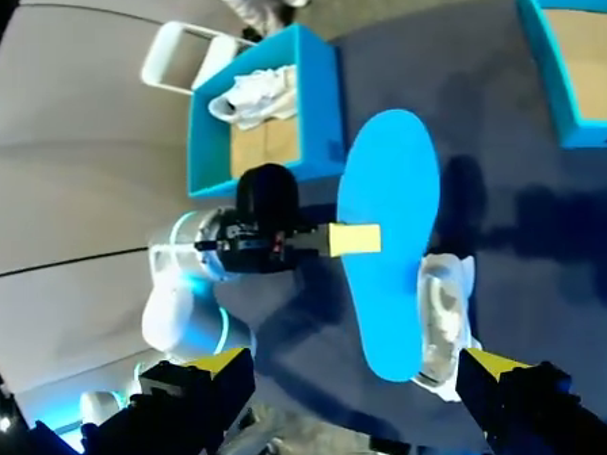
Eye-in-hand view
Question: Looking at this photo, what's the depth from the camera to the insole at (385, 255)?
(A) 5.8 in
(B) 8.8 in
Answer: B

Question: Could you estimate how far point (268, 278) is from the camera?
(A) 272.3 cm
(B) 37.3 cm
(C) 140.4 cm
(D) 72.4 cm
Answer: D

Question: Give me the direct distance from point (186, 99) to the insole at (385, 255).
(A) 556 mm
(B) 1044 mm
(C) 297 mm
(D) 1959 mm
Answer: D

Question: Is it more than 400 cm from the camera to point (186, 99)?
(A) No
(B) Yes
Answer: A

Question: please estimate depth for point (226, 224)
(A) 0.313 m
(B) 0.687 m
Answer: A

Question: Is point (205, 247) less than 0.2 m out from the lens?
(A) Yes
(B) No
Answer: B

